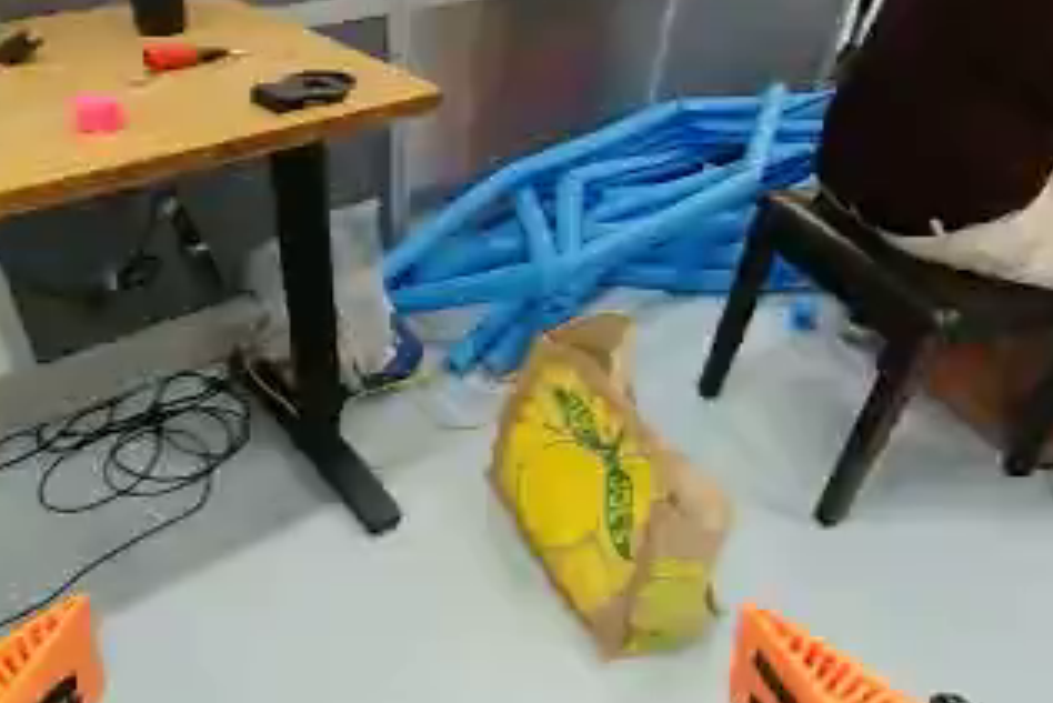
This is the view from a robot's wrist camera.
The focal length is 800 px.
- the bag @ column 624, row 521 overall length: 49.6 cm.
